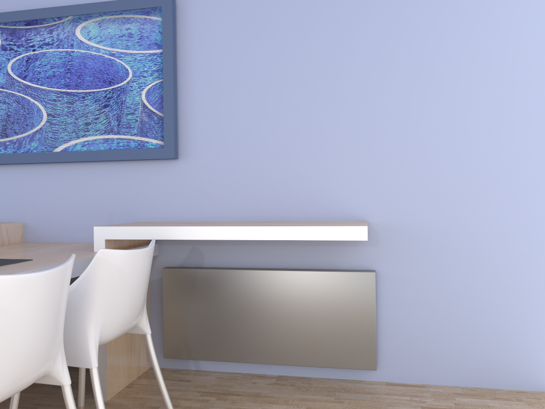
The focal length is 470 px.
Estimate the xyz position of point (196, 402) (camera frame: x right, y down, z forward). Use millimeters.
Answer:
(-362, 940, 2239)

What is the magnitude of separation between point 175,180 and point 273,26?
1.00 meters

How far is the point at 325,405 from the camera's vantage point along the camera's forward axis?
2192mm

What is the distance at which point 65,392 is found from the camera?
153 centimetres

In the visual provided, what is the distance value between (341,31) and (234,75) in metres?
0.62

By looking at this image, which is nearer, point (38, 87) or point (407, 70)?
point (407, 70)

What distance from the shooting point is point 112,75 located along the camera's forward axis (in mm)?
2676

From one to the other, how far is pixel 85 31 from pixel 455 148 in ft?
7.03

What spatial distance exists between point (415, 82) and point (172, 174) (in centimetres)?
141

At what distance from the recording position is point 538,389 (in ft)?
7.61

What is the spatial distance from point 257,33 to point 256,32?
0.04 ft

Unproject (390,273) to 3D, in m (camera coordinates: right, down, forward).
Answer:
(0.62, 0.36, 2.45)

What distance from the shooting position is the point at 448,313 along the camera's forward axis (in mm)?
2398

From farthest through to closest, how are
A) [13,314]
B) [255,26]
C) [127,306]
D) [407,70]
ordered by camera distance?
[255,26]
[407,70]
[127,306]
[13,314]

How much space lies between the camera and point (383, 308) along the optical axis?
2.46 m

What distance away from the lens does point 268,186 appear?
8.45 ft

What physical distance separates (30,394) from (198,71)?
1895 mm

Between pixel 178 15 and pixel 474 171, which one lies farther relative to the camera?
pixel 178 15

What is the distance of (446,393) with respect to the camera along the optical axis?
2.31 meters

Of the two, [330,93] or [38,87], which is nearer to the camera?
[330,93]

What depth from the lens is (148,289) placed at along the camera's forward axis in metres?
2.71

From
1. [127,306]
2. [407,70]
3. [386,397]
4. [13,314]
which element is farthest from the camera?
[407,70]

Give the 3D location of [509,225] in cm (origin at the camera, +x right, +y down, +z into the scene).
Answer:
(117, 10, 234)
